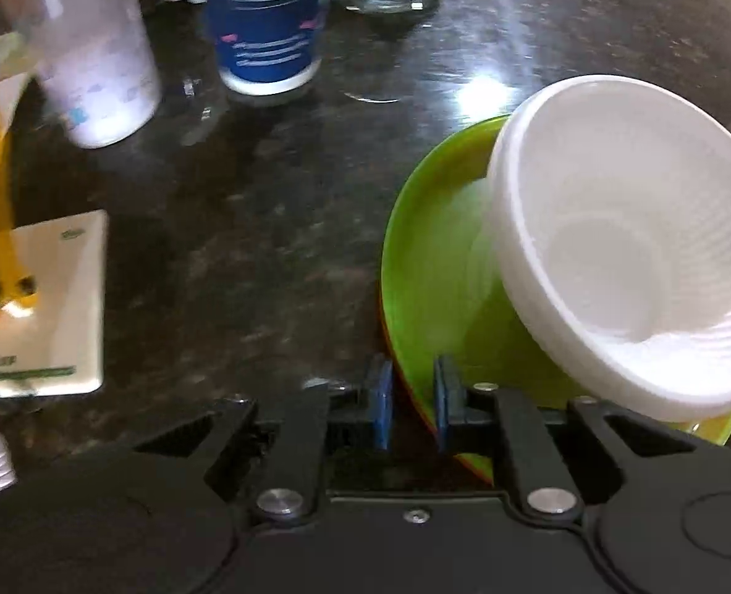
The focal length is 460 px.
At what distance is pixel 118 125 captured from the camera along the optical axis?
0.23 metres

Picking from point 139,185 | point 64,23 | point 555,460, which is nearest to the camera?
point 555,460

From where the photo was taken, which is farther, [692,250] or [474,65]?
[474,65]

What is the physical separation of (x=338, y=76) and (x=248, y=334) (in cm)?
16.6

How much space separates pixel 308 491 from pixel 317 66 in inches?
10.25

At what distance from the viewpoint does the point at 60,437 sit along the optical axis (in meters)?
0.17

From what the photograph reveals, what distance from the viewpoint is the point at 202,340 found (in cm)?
19.5

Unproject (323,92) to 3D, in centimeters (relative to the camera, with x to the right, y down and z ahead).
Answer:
(-2.7, -12.0, 25.4)

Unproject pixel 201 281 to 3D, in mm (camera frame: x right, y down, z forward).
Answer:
(-77, -6, 206)

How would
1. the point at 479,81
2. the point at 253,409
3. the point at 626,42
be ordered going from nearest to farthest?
the point at 253,409 → the point at 479,81 → the point at 626,42

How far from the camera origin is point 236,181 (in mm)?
227

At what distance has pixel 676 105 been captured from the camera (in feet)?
0.48

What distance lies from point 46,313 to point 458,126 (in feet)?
0.81

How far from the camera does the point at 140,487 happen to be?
0.06 meters

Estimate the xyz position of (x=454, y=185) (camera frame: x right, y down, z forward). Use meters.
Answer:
(0.040, -0.051, 0.203)

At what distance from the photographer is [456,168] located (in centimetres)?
20.4

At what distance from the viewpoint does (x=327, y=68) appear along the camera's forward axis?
0.26 meters

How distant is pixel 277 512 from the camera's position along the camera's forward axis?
6.1 cm

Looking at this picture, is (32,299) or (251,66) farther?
(251,66)

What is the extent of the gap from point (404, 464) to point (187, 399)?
0.10 m

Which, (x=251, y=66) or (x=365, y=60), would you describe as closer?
(x=251, y=66)

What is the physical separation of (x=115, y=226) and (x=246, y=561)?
21.1 cm

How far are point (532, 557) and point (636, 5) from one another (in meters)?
0.50
